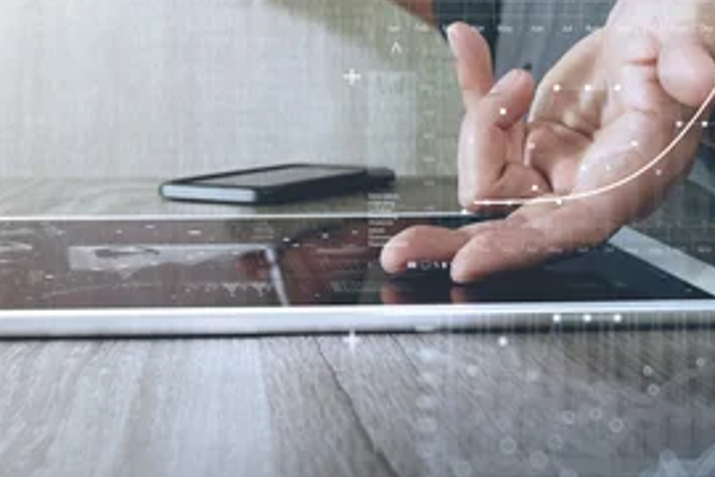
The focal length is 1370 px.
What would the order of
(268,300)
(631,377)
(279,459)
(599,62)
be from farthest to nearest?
(599,62) → (268,300) → (631,377) → (279,459)

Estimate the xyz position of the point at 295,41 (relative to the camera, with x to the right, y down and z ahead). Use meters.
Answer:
(-0.08, -0.25, 1.70)

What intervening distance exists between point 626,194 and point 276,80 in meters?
1.02

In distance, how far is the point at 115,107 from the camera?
1.70 metres

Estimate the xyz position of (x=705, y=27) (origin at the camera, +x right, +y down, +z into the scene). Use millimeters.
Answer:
(185, -113, 748)

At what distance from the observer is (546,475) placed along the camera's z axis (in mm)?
409

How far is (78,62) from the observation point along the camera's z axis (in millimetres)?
1683

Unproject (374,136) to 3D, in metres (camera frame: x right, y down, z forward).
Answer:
(0.02, -0.13, 1.74)

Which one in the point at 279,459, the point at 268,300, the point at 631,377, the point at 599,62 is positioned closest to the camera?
the point at 279,459

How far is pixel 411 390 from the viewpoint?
0.51 metres

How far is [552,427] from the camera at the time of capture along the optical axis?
463 mm

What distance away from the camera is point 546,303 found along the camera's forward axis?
62cm

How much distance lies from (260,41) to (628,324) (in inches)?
45.0

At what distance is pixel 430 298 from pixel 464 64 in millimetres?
216

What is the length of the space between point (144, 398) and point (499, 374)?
0.14m

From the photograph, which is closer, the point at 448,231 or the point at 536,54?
the point at 448,231

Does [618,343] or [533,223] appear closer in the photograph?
[618,343]

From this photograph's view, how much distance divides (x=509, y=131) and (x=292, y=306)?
0.22m

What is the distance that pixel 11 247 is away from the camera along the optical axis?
2.57 feet

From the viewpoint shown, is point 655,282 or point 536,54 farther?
point 536,54

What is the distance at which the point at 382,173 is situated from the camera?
1218mm

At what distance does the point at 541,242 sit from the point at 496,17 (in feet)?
1.11

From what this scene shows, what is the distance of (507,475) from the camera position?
41 centimetres
